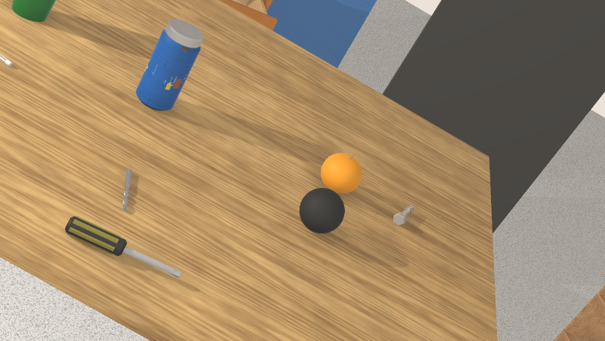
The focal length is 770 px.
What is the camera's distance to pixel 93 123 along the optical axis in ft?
3.581

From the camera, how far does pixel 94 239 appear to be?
880 mm

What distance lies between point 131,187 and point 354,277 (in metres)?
0.335

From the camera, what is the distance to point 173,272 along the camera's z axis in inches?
35.55

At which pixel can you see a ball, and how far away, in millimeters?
(321, 210), 1100 millimeters

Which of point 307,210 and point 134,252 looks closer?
point 134,252

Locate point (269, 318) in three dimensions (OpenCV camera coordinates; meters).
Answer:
(-0.040, 0.180, 0.940)

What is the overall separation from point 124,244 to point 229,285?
5.64 inches

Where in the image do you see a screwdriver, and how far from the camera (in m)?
(109, 242), 0.884 m

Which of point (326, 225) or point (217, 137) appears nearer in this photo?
point (326, 225)

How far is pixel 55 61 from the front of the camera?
1.175 m

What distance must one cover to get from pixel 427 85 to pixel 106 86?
4.626 ft

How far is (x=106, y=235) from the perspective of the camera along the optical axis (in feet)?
2.900

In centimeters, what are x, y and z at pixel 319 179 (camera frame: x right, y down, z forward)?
(2.8, 1.5, 127.7)

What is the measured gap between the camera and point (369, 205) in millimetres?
1289

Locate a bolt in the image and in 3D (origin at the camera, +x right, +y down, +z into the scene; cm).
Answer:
[402,215], at (16.6, 7.4, 127.6)

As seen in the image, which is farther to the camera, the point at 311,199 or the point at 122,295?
the point at 311,199

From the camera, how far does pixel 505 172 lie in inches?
97.61

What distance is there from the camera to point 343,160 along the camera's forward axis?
123.6 centimetres

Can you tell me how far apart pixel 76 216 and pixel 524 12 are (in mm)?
1722
